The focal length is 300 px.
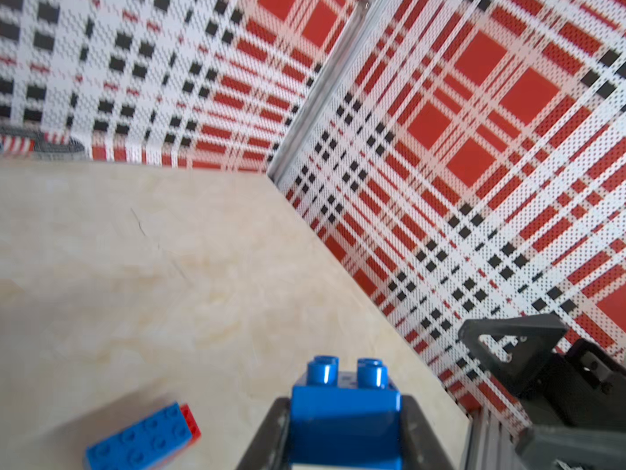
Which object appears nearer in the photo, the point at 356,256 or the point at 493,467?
the point at 493,467

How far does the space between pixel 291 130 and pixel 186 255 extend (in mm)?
440

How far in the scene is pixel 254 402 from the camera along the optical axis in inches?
14.34

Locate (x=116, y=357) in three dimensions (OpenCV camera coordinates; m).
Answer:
(-0.200, 0.118, 0.326)

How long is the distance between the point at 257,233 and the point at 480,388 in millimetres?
570

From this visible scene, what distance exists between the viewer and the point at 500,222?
1.831 ft

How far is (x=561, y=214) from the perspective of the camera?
1.638ft

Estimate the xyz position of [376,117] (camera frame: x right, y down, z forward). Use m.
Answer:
(0.150, -0.251, 0.681)

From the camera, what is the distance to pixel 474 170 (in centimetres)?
57.5

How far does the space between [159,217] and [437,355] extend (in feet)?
2.044

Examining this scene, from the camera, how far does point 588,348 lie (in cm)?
19.6

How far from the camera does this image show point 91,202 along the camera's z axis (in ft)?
1.467

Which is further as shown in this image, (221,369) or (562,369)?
(221,369)

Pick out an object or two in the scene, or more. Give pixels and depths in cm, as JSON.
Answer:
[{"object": "small dark blue lego brick", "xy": [345, 417], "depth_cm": 8.2}]

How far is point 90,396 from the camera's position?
292 millimetres

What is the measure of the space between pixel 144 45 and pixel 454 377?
2.684 feet

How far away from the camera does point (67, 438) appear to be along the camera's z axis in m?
0.265

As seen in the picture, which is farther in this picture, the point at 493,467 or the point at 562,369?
the point at 493,467
